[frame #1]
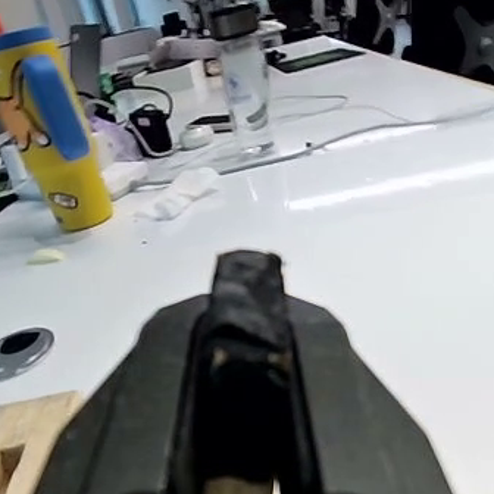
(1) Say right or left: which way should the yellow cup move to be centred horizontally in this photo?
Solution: Right.
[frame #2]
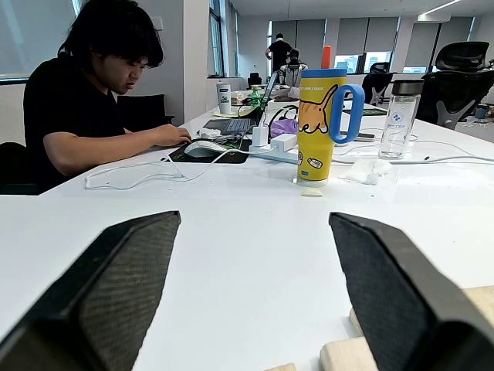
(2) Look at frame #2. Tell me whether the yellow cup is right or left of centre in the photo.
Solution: Right.
